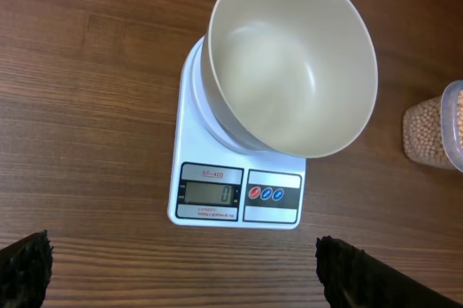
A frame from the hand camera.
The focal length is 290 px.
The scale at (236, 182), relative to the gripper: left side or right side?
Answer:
right
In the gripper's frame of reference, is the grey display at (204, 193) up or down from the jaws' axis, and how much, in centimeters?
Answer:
down by 9.3
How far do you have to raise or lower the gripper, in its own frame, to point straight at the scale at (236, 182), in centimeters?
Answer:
down by 8.9
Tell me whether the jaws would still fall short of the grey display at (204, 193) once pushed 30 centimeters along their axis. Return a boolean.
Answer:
False
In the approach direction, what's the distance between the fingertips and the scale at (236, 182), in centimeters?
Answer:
18.0
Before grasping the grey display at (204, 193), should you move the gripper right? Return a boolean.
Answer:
True
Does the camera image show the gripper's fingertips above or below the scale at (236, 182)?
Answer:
Below
